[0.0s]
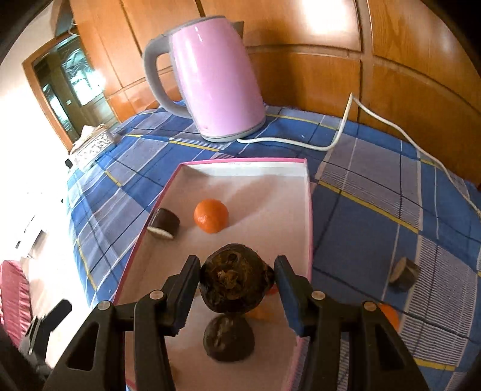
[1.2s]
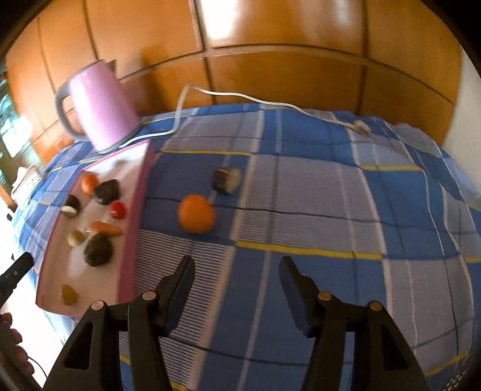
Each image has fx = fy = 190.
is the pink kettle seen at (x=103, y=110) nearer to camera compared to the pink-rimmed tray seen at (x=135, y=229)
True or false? false
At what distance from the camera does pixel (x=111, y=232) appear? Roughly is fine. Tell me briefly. Pixel (x=111, y=232) sits 191 millimetres from the camera.
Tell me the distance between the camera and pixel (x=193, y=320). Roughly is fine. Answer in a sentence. The distance from the camera to pixel (x=193, y=320) comes out to 135 millimetres.
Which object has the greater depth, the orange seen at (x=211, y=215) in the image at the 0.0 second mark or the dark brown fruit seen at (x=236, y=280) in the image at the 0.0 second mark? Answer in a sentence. Between the orange seen at (x=211, y=215) in the image at the 0.0 second mark and the dark brown fruit seen at (x=236, y=280) in the image at the 0.0 second mark, the object deeper in the scene is the orange.
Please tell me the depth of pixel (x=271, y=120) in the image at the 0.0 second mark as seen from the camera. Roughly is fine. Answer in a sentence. Seen from the camera, pixel (x=271, y=120) in the image at the 0.0 second mark lies at a depth of 340 millimetres.
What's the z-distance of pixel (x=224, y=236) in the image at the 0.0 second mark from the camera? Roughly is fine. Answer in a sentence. Pixel (x=224, y=236) in the image at the 0.0 second mark has a depth from the camera of 205 millimetres.
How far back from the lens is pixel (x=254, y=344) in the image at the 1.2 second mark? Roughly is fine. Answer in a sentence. In camera coordinates, pixel (x=254, y=344) in the image at the 1.2 second mark has a depth of 119 millimetres.
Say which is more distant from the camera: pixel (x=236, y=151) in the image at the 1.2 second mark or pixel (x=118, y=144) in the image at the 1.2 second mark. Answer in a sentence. In terms of distance to the camera, between pixel (x=236, y=151) in the image at the 1.2 second mark and pixel (x=118, y=144) in the image at the 1.2 second mark the larger belongs to pixel (x=118, y=144) in the image at the 1.2 second mark.
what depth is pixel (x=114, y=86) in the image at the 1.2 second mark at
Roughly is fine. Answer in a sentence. Along the camera's viewing axis, pixel (x=114, y=86) in the image at the 1.2 second mark is 286 millimetres out.
